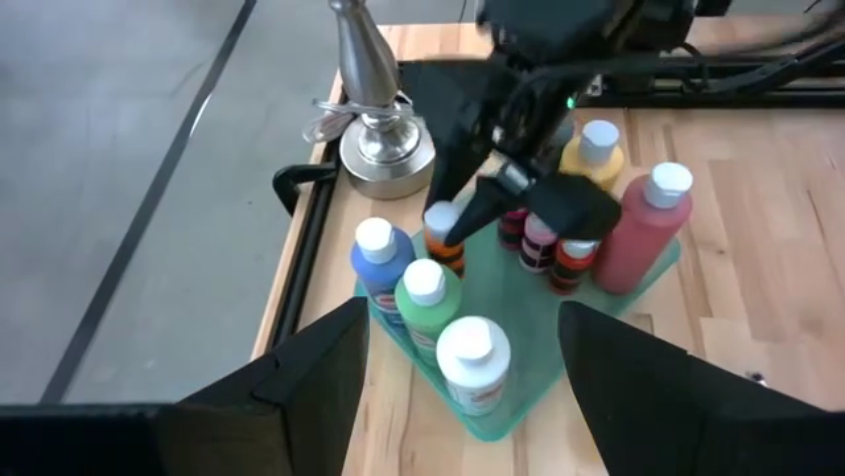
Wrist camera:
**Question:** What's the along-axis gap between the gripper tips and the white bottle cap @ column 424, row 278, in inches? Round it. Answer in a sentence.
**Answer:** Along where the gripper points, the separation between its tips and the white bottle cap @ column 424, row 278 is 7 inches.

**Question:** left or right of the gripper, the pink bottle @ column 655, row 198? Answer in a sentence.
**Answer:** Relative to my fingers, the pink bottle @ column 655, row 198 is on my right.

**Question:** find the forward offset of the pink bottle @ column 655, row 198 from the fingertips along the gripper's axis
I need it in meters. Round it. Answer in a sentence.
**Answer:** The forward distance from the fingertips along the approach axis to the pink bottle @ column 655, row 198 is 0.21 meters.

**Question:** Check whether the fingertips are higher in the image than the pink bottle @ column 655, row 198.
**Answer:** No.

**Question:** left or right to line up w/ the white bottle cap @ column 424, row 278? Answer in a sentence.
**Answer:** The lateral correction needed for the white bottle cap @ column 424, row 278 is to the left.

